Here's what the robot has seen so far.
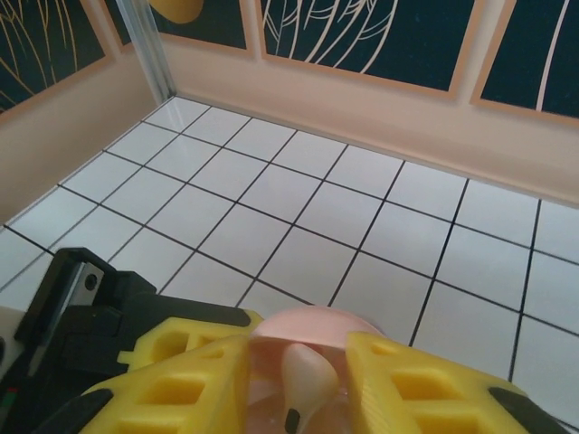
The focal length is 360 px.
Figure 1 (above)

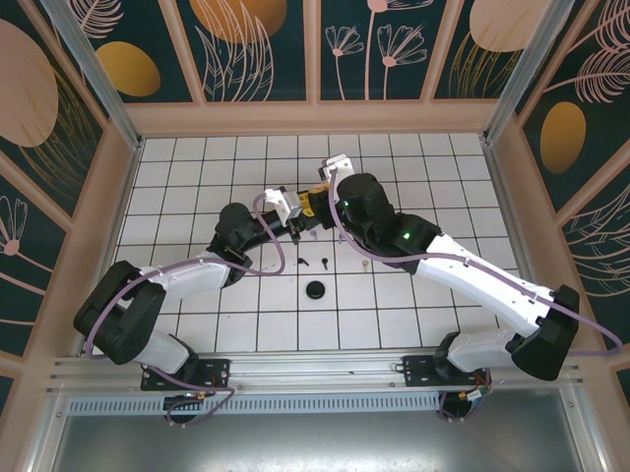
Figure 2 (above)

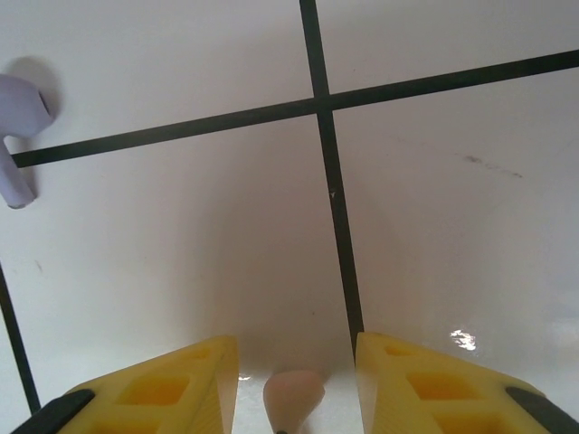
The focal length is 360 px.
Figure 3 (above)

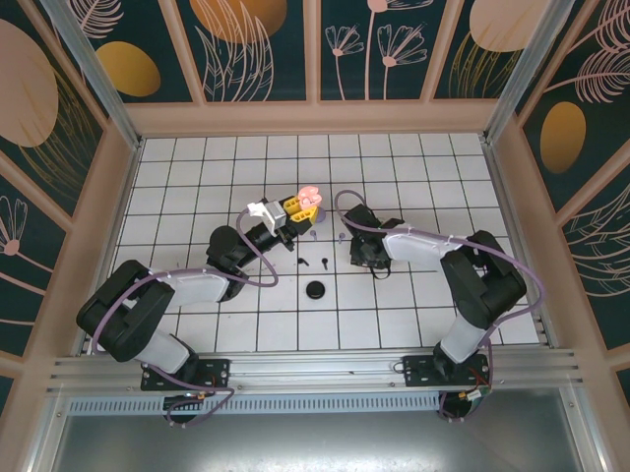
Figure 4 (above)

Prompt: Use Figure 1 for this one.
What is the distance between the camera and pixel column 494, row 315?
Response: 16.0 inches

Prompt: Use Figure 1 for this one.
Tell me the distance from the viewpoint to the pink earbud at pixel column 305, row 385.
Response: 3.4 inches

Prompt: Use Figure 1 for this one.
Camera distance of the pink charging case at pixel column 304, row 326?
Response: 3.7 inches

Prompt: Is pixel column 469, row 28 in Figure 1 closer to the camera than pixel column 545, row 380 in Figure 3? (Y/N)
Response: N

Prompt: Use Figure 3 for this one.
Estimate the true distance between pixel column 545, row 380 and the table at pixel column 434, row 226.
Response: 2.1 inches

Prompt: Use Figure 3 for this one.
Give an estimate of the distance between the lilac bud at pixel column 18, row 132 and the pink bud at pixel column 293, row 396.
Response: 3.9 inches

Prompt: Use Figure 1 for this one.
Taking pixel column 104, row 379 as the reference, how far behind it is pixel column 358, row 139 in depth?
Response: 20.7 inches

